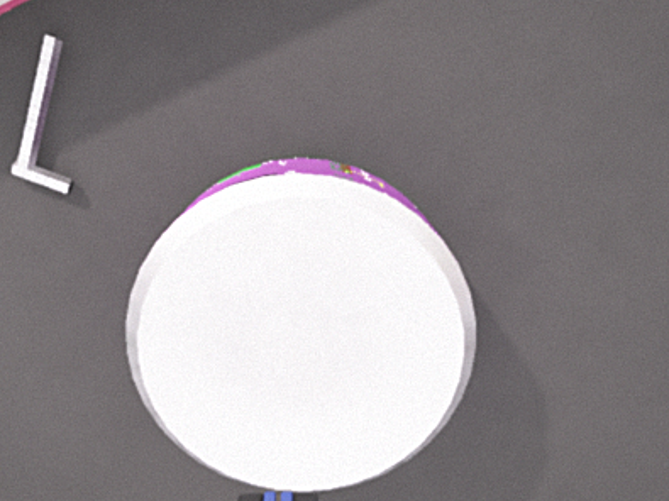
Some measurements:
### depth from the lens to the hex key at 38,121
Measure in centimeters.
15.0 cm

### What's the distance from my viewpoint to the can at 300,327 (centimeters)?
13.4 cm

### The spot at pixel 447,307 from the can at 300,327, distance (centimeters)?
3.4 cm

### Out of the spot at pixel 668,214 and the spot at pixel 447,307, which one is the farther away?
The spot at pixel 668,214

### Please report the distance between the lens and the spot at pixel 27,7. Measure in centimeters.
14.6 cm

